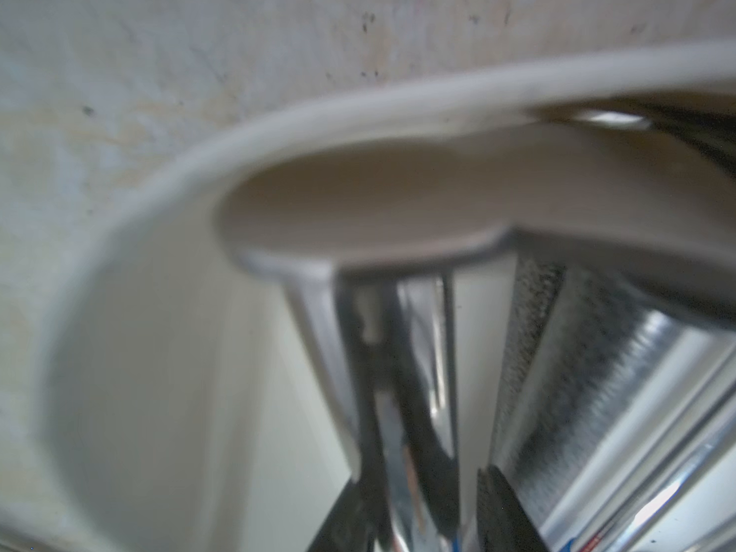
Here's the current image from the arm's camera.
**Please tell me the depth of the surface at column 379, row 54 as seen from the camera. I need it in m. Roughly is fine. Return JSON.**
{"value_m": 0.09}

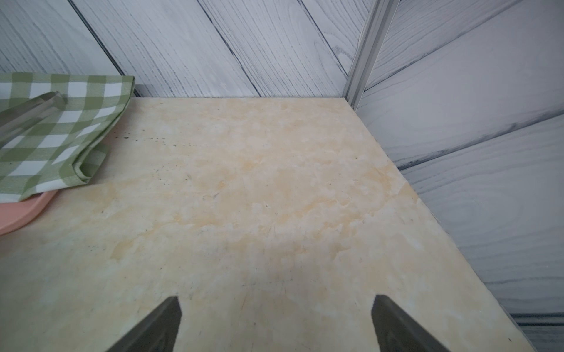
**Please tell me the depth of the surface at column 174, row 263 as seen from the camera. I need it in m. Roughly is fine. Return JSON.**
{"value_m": 0.18}

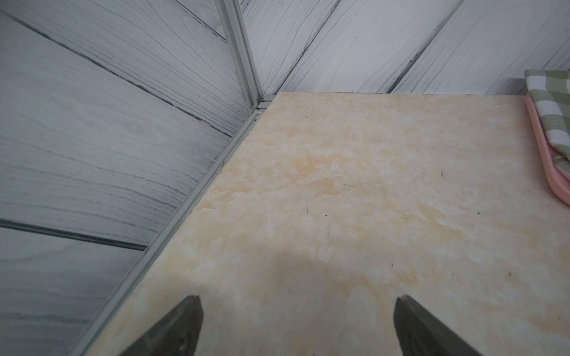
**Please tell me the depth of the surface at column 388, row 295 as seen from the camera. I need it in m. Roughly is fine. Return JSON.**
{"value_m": 0.16}

